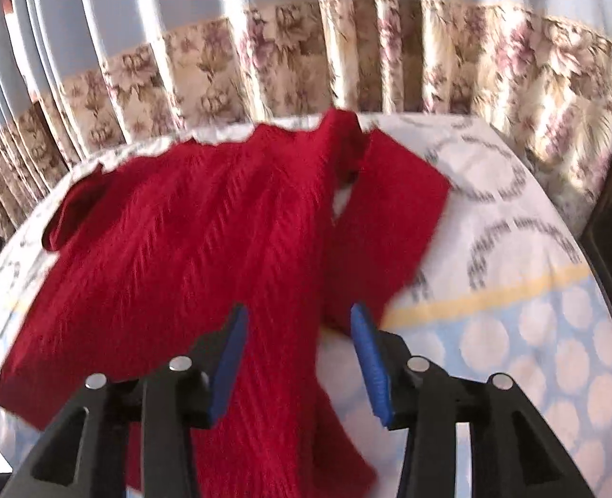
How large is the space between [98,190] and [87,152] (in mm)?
599

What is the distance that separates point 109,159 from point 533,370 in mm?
862

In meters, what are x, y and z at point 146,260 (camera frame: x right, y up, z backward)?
(-0.175, -0.015, -0.290)

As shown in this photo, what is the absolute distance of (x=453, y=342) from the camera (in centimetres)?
20.6

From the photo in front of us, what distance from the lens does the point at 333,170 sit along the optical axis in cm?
34.0

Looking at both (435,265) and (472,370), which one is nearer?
(472,370)

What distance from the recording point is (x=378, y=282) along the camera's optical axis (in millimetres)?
255

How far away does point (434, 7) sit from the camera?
40.3 cm

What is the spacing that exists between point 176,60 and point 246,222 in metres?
0.565

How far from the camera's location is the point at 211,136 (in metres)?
0.544

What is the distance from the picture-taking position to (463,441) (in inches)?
5.94

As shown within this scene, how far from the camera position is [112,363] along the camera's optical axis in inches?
8.53

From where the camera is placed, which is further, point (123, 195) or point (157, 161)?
point (157, 161)

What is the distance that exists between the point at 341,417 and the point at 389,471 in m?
0.054

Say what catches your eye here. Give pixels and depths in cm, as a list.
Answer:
- red knitted sweater (211,251): 29.2 cm

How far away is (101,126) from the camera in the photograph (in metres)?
0.763

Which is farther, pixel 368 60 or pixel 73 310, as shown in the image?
pixel 368 60

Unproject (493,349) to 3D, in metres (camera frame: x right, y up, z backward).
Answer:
(0.152, -0.083, -0.193)
